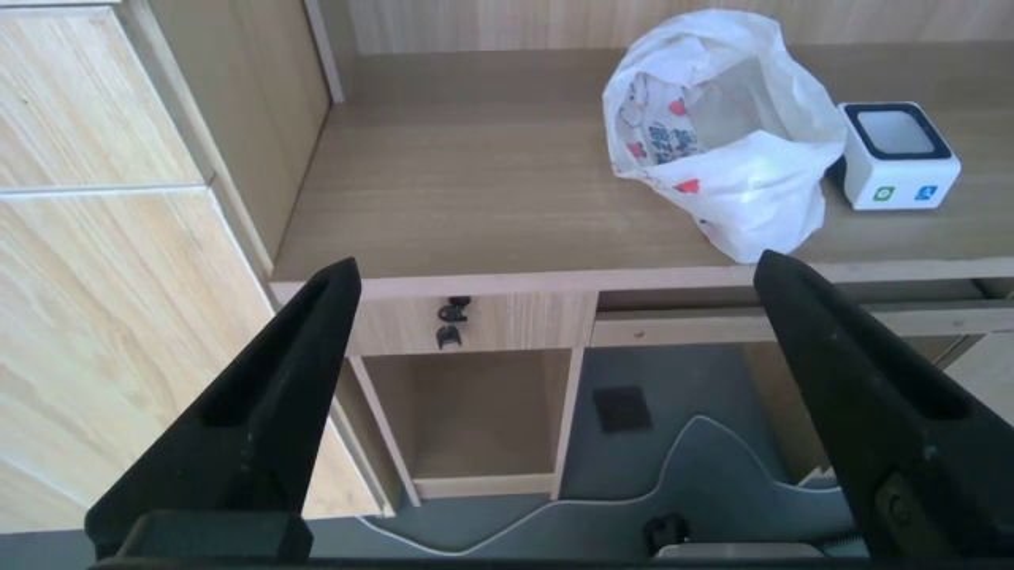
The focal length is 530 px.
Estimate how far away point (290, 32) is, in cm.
53.2
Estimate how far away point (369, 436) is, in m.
0.762
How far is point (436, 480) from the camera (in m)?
0.898
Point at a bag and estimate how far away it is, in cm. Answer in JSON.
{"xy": [721, 127], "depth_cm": 62.0}
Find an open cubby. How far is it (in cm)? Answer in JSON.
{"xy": [468, 428], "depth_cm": 95.0}
